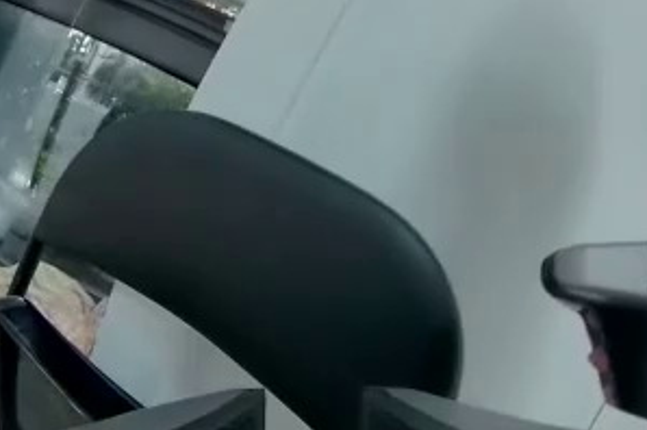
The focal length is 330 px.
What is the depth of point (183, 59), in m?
0.563
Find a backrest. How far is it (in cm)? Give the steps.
Location: (274, 257)
Endpoints: (217, 344), (333, 173)
Size in pixels = sqrt((333 - 217)^2 + (344 - 173)^2) = 207 px
Actual size: about 18.1 cm
Depth = focal length * actual size / size in pixels = 330 * 18.1 / 207 = 28.9 cm
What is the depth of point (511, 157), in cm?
37.5
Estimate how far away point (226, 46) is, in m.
0.313
